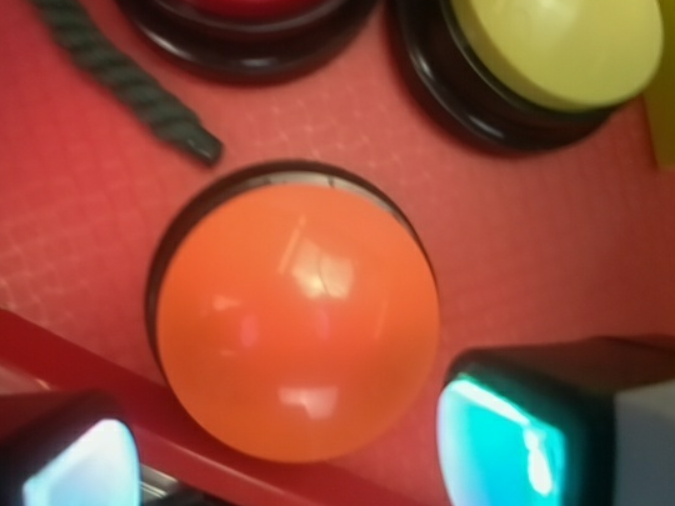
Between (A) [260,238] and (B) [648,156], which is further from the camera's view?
(B) [648,156]

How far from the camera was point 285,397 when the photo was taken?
9.7cm

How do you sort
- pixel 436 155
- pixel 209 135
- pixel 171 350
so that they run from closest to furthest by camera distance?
pixel 171 350 < pixel 209 135 < pixel 436 155

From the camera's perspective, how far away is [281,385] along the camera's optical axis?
97 mm

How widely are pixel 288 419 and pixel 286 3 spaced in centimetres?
10.1

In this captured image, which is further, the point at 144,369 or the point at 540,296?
the point at 540,296

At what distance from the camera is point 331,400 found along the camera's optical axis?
0.327ft

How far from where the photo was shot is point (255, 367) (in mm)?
95

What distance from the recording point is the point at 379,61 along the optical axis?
0.429ft

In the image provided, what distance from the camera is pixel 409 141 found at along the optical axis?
134mm

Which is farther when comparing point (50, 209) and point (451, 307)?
point (451, 307)

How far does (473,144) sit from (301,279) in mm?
79

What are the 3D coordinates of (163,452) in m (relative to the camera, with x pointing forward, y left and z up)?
(0.111, 0.050, -0.058)

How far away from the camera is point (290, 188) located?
0.317 feet

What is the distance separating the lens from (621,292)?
15.7 centimetres

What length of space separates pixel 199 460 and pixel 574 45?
153 millimetres

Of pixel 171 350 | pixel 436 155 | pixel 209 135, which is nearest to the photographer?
pixel 171 350

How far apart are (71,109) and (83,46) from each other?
0.019 meters

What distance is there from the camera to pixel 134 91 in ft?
0.346

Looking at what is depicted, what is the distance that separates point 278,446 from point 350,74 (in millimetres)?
109

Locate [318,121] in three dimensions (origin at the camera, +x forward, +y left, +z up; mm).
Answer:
(128, 6, 40)

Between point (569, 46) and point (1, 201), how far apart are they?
0.535ft

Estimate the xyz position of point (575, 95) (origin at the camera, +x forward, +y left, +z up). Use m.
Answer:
(0.111, -0.063, 0.041)
